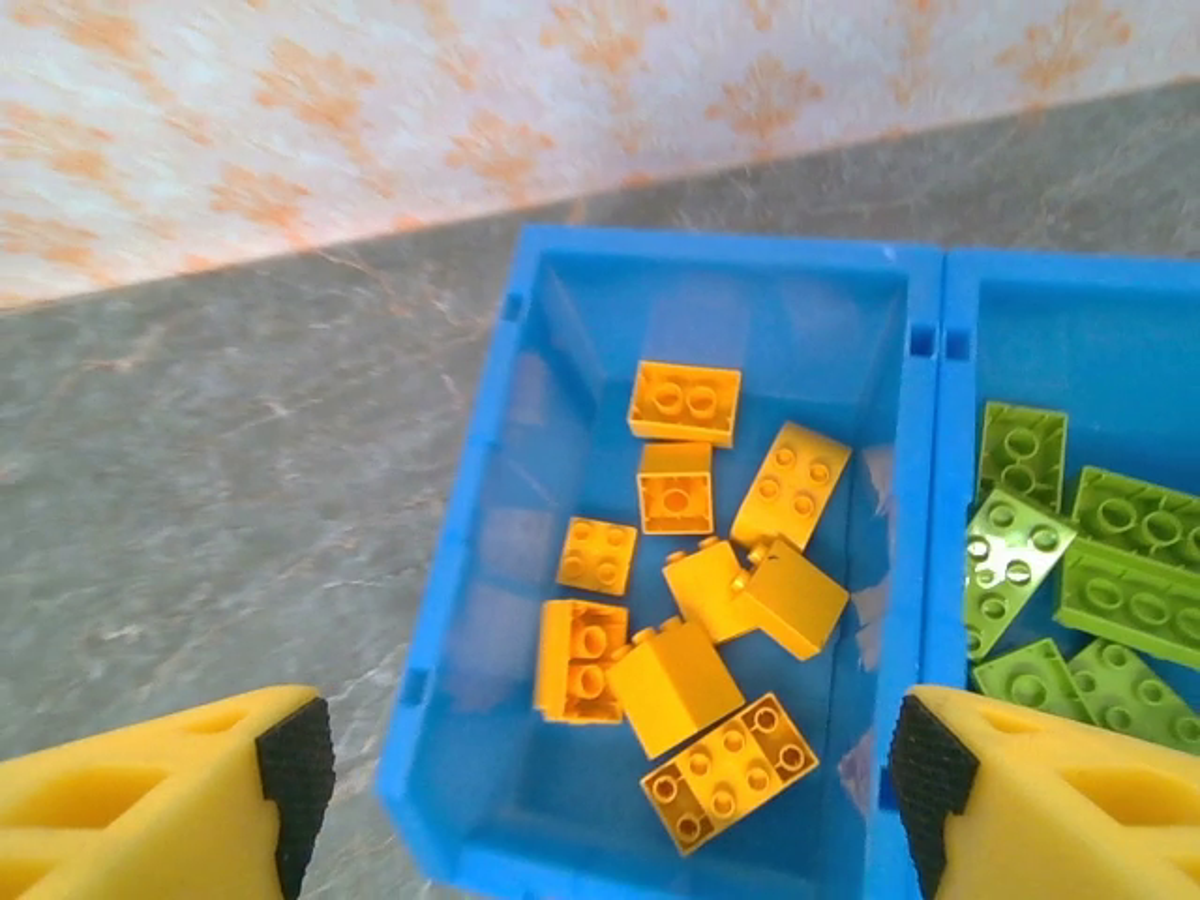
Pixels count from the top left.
After rotating the image 180 degrees, would the green brick at pixel (1131, 702) be shown higher than the green lego at pixel (1019, 542)?
=> yes
If a robot told to pick up whichever of the orange lego at pixel (794, 486) or the green brick at pixel (1131, 702) is on the right grabbed the wrong one, which did it grab?
=> the orange lego
After the orange lego at pixel (794, 486) and the green lego at pixel (1019, 542) trade places, the green lego at pixel (1019, 542) ends up on which side of where it started in the image, left or right?
=> left
